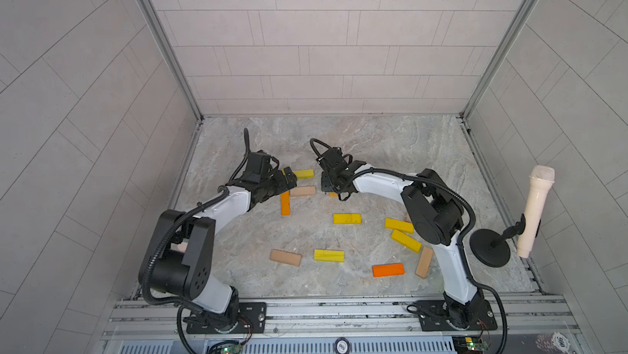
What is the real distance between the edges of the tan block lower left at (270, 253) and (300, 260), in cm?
9.4
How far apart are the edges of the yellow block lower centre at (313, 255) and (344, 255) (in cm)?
9.3
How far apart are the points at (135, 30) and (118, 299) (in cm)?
76.6
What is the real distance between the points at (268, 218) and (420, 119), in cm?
75.8
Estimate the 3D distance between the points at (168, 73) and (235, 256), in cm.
69.7
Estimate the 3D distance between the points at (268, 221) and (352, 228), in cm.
27.3
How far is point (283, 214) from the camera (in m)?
0.93
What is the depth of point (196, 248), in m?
0.45
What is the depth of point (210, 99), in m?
1.19
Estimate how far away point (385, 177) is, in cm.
63.1
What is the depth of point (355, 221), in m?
0.92
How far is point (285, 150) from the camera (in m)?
1.11
